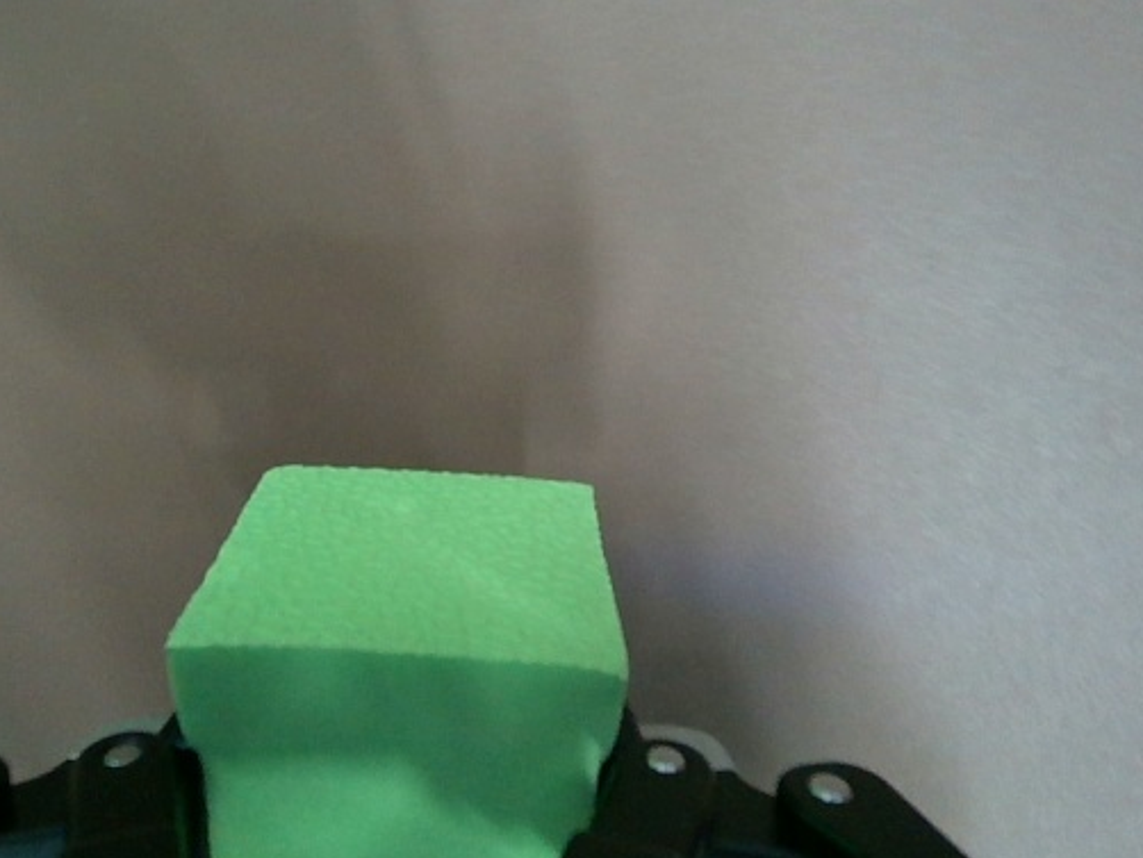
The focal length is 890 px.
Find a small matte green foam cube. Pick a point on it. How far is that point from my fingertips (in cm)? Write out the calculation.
Where the fingertips would meet: pixel (418, 705), depth ≈ 16.4 cm
Small matte green foam cube: pixel (399, 663), depth ≈ 11.1 cm
Forward = object depth - fingertip depth = 11.1 - 16.4 = -5.3 cm
Right of the fingertips ≈ 0.1 cm
Down from the fingertips ≈ -2.6 cm
Straight-line distance = √(forward² + right² + down²) = √((-5.3)² + 0.1² + (-2.6)²) = 5.9 cm
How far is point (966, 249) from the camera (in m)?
0.177
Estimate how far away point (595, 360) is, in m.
0.200
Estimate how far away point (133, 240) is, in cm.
21.2
